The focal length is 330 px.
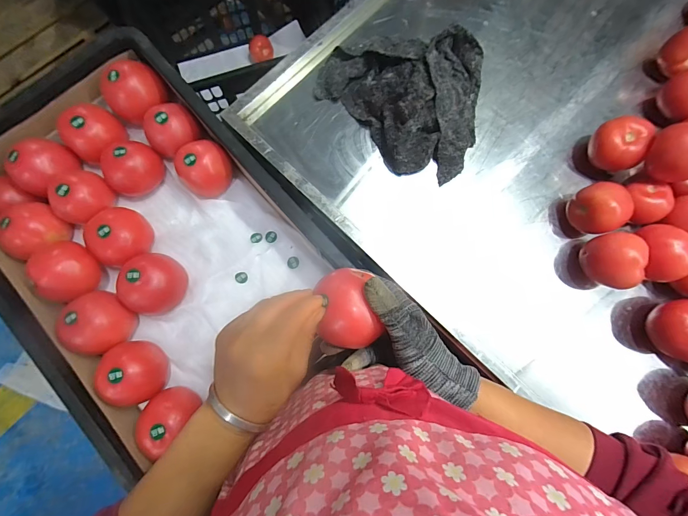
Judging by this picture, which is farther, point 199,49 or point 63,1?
point 63,1

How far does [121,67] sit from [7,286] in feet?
1.00

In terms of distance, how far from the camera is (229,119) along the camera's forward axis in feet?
1.51

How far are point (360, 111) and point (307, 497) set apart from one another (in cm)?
47.6

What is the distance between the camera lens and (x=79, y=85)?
1.442 ft

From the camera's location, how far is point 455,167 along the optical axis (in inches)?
18.58

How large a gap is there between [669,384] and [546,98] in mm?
438

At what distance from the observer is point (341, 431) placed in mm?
191

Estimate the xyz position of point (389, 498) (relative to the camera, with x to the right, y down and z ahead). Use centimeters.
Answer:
(1.9, 10.3, 14.0)

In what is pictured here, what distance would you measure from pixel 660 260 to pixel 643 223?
0.175ft

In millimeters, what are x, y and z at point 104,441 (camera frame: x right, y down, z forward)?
(-254, 195, 346)

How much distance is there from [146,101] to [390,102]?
0.34 metres

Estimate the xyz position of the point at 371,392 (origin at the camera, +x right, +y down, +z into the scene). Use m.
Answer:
(0.019, 0.092, 0.223)

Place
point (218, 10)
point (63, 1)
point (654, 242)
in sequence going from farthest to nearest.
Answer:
point (63, 1) > point (218, 10) > point (654, 242)

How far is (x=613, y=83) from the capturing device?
0.51 m

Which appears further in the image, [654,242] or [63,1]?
[63,1]

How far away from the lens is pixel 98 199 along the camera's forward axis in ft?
1.41

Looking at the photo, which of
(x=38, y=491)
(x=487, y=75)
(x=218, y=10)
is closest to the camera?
(x=487, y=75)

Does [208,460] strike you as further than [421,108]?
No

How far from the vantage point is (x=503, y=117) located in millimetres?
499

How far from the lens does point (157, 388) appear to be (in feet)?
1.28

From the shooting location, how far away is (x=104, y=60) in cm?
43.2

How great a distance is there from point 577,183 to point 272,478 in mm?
543
